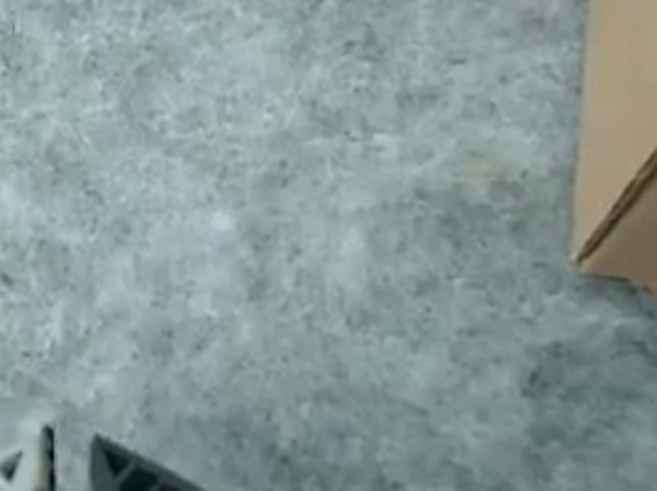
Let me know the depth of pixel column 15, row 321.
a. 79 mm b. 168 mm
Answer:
b
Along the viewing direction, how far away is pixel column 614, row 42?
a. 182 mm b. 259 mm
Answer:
a
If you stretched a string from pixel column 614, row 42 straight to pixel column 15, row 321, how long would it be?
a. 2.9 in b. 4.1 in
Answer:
b
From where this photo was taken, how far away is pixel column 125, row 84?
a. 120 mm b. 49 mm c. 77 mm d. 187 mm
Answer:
d
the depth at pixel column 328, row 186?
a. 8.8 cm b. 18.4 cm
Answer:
b
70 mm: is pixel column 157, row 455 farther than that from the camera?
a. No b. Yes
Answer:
b
